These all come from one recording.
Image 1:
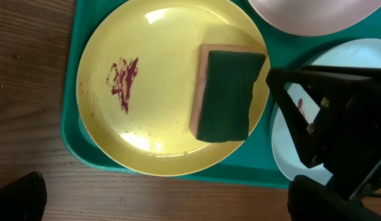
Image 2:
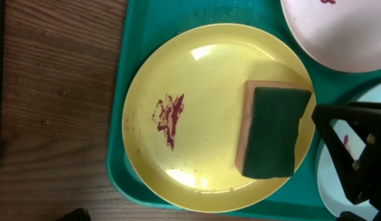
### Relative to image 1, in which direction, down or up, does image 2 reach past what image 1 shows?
up

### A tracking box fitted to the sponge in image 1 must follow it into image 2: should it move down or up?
down

